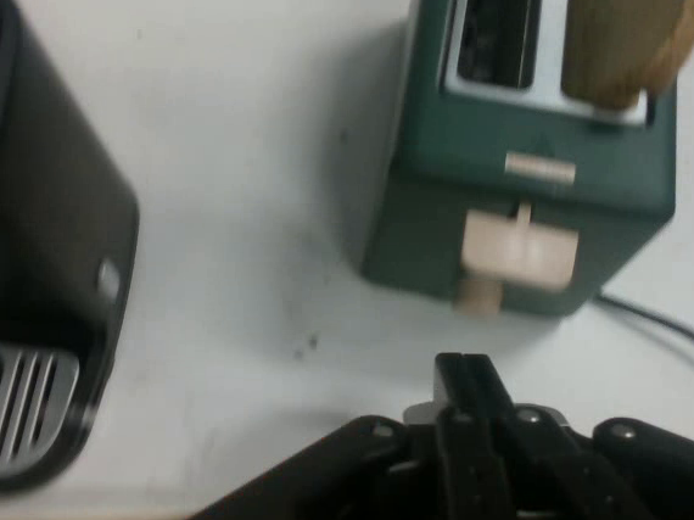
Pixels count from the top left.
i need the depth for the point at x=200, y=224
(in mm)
I'd say 459 mm.

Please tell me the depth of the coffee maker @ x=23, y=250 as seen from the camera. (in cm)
I'd say 31.4 cm.

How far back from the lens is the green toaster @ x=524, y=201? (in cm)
Looks like 32.4 cm.

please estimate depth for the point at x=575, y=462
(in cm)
It's 11.7 cm away.

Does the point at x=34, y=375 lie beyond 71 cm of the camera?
nope

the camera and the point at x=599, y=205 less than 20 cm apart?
nope

